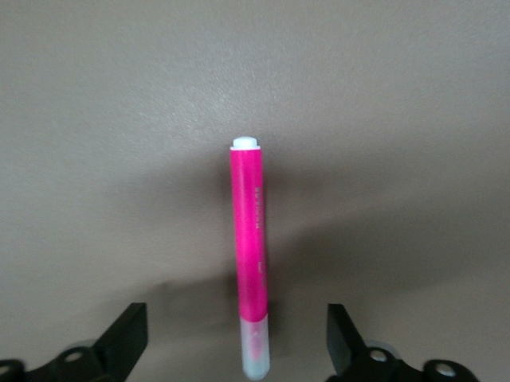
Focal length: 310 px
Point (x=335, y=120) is 0 mm above the table.
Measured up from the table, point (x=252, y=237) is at 16 mm.
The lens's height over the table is 162 mm.
